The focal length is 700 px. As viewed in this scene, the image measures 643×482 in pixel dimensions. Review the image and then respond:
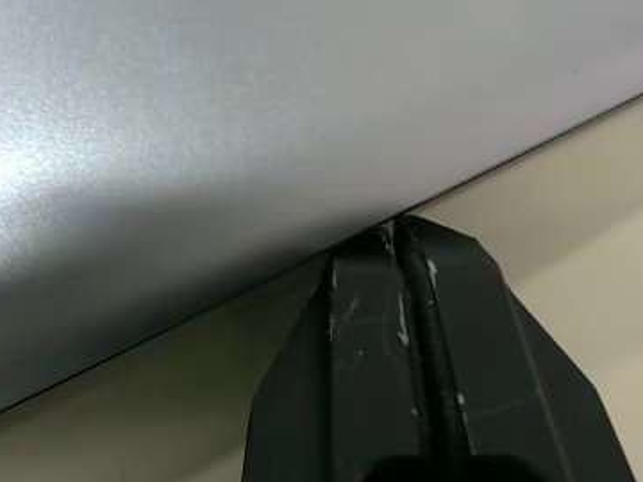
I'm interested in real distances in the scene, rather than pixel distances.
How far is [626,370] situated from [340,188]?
5.6 centimetres

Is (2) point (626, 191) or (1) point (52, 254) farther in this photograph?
(2) point (626, 191)

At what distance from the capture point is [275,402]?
64 mm

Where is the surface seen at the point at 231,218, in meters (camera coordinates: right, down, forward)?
(-0.010, -0.003, 0.079)

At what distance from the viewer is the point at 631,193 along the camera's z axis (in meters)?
0.12

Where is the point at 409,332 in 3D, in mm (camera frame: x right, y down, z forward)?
(9, 9, 69)

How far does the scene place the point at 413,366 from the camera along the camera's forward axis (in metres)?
0.07

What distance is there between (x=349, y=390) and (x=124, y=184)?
0.104ft

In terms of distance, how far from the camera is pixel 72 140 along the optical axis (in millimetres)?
71

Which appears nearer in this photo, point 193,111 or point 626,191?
point 193,111

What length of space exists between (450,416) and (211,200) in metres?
0.03

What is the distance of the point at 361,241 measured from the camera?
0.262 feet

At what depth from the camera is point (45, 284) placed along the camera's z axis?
2.93 inches

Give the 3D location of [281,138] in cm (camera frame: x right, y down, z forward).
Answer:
(-0.5, -1.1, 7.8)

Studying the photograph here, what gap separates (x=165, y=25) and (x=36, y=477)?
5.5 centimetres

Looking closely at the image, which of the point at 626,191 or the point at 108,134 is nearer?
the point at 108,134

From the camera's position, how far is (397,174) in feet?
0.29

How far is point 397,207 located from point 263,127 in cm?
2.5

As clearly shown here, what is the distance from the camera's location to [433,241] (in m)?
0.08

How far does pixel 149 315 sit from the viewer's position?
0.08 m

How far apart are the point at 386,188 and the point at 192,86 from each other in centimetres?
2.9
